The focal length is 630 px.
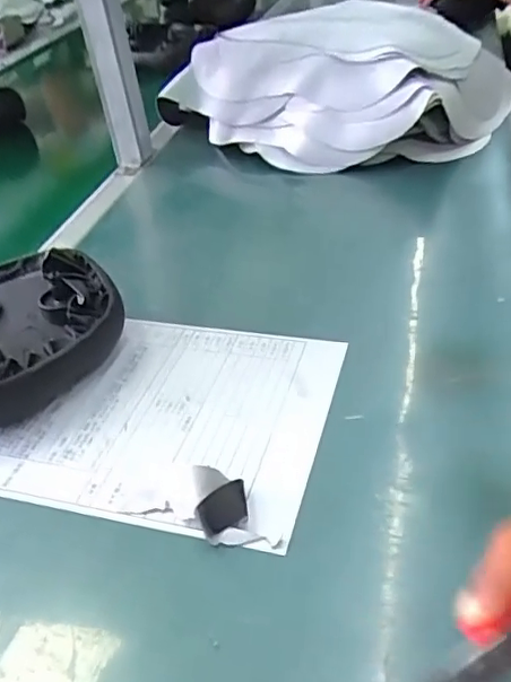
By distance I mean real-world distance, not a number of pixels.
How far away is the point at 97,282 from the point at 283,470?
0.239 m

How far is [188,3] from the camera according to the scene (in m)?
1.620

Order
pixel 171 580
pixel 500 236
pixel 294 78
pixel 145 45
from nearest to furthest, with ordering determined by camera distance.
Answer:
pixel 171 580
pixel 500 236
pixel 294 78
pixel 145 45

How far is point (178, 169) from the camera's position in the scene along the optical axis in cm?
89.3

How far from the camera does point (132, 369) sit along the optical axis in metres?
0.533

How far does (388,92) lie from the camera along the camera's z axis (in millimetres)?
759

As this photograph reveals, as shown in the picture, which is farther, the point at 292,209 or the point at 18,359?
the point at 292,209

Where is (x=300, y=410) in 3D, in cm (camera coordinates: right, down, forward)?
(3.4, 5.3, 48.1)

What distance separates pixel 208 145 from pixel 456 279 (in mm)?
481

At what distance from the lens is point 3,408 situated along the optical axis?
1.601 feet

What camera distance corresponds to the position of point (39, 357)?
1.617 feet

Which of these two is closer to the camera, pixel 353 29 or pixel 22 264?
pixel 22 264

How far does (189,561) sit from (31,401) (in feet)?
0.671

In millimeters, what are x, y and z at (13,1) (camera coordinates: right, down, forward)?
(-666, -933, 1754)

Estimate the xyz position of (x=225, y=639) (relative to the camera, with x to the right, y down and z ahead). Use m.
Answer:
(-0.016, 0.163, 0.340)

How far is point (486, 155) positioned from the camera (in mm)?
854

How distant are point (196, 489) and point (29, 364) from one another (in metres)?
0.184

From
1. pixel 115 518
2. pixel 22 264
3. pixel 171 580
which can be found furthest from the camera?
pixel 22 264

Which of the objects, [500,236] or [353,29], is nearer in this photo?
[500,236]

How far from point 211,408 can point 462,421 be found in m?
0.187

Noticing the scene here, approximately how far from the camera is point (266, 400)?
0.491 metres

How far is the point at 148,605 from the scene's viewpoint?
0.360m

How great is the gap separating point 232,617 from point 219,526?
56 millimetres
